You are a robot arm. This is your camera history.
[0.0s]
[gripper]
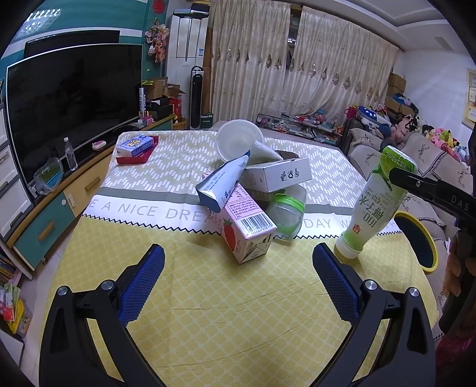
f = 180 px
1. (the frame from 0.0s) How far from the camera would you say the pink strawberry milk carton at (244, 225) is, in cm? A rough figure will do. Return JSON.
{"answer_cm": 18}
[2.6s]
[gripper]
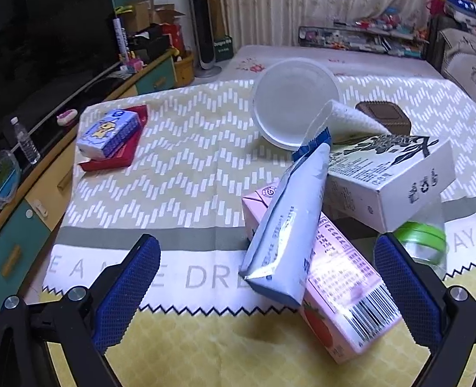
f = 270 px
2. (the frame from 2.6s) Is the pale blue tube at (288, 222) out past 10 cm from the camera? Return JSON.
{"answer": true}
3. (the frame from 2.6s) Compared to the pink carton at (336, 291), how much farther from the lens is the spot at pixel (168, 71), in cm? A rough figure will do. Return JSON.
{"answer_cm": 170}
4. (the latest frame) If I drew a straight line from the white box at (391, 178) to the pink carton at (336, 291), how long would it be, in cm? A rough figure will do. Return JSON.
{"answer_cm": 7}
